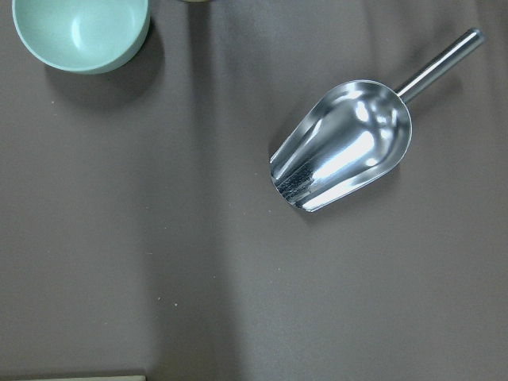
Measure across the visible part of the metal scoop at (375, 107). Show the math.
Physical size ~ 8.1 cm
Edges: (349, 82), (409, 141)
Apparent size = sqrt((409 - 349)**2 + (141 - 82)**2) = 84 px
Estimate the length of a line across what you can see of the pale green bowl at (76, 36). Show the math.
Physical size ~ 12.0 cm
Edges: (20, 36), (145, 36)
Apparent size = 145 - 20 = 125 px
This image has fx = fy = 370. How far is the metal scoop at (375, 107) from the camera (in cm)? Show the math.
Distance from the camera = focal length * physical size / apparent size = 370 * 8.1 / 84 = 35.7 cm
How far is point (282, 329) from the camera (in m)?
0.391
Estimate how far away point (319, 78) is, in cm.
39.8
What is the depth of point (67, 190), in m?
0.404
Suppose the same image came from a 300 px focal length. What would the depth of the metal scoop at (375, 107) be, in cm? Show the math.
Distance from the camera = focal length * physical size / apparent size = 300 * 8.1 / 84 = 28.9 cm
